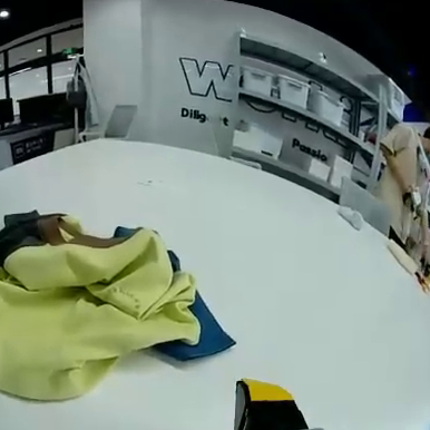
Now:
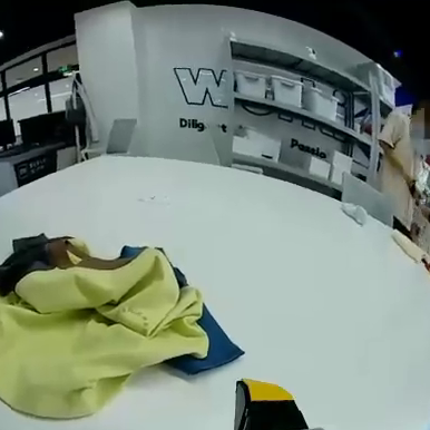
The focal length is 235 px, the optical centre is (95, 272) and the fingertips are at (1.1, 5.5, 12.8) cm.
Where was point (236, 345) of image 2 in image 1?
[228, 334]
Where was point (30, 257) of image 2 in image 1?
[21, 233]
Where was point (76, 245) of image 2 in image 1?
[69, 222]
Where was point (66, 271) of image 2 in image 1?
[57, 247]
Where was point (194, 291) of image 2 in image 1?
[187, 276]
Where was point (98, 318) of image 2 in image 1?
[88, 297]
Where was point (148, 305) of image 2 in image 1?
[140, 287]
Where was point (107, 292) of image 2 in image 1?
[99, 271]
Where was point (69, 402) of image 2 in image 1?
[55, 383]
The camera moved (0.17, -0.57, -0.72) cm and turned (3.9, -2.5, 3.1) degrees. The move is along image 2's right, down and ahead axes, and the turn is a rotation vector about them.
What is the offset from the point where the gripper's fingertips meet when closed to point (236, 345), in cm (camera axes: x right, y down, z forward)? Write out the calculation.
Same point in image 1: (228, 334)
Lens distortion: too large to triangulate
Depth by eye: about 19.5 cm
Right of the camera: about 13.9 cm
Down from the camera: about 7.2 cm
From the fingertips = (right, down, depth) - fingertips = (13.9, 7.2, 19.5) - (1.1, 5.5, 12.8) = (12.8, 1.7, 6.7) cm
Would closing now pinch that exact spot? no
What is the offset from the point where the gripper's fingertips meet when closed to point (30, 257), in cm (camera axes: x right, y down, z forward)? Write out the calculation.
Same point in image 1: (21, 233)
Lens distortion: small
Corrected for the turn = (21, 233) rotated by (-3.9, 2.5, -3.1) degrees = (31, 253)
Disparity in y = 253 - 257 = -4 px, too small to triangulate
Depth by eye: about 27.4 cm
Right of the camera: about -7.8 cm
Down from the camera: about -1.8 cm
From the fingertips = (right, down, depth) - fingertips = (-7.8, -1.8, 27.4) - (1.1, 5.5, 12.8) = (-8.9, -7.3, 14.6) cm
Would closing now pinch that exact spot? no
